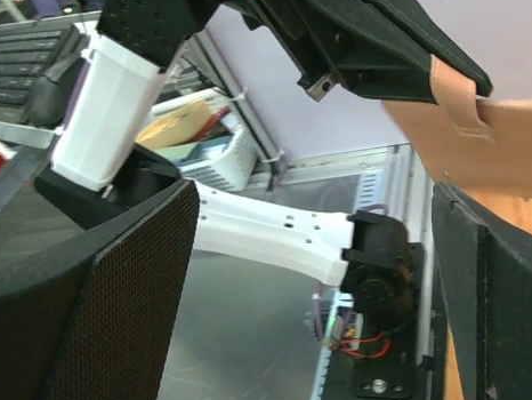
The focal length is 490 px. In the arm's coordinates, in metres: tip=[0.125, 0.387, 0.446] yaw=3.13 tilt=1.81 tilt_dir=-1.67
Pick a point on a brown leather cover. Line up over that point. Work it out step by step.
Brown leather cover: pixel (494, 145)
Where the gripper would land: below the image
Offset right in the image ≈ 0.068 m
Offset up in the image ≈ 0.090 m
Image right, in the arm's axes = (cos(yaw), sin(yaw)) = (cos(3.13), sin(3.13)) = (-1.000, 0.012)
Image up, in the arm's axes = (-sin(yaw), cos(yaw)) = (-0.012, -1.000)
Move = offset right × image right + offset up × image up = 0.068 × (-1.000, 0.012) + 0.090 × (-0.012, -1.000) = (-0.069, -0.089) m
Target = tip + move = (0.125, 0.387) + (-0.069, -0.089) = (0.056, 0.298) m
Length of the move = √((-0.069)² + (-0.089)²) = 0.113 m
Lined up before the move (within 0.02 m)? 0.113 ≥ 0.02, so no
